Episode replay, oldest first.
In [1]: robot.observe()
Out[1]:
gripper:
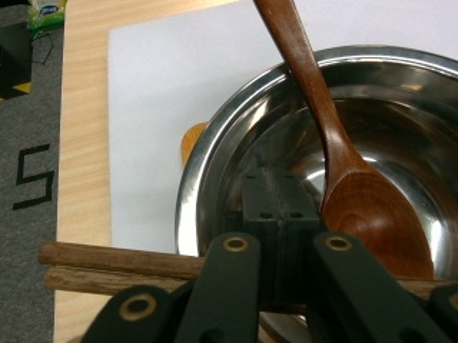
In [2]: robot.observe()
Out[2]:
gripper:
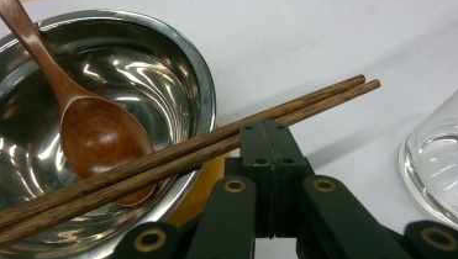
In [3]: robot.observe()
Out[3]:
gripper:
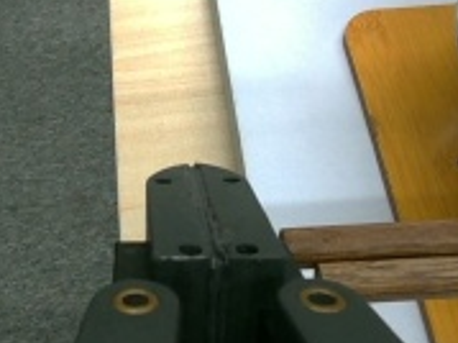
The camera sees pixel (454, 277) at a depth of 104 millimetres.
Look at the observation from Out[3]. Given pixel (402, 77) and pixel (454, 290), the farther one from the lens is pixel (402, 77).
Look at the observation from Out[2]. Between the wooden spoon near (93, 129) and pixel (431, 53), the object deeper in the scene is pixel (431, 53).
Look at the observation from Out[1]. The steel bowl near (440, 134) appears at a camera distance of 124 millimetres.
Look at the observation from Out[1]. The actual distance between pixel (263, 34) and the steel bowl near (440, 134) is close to 122 millimetres.
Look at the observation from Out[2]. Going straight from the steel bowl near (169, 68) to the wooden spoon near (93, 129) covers 53 millimetres.
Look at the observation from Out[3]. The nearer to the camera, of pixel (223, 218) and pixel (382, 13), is pixel (223, 218).
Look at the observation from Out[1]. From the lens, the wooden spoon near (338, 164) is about 119 millimetres away.
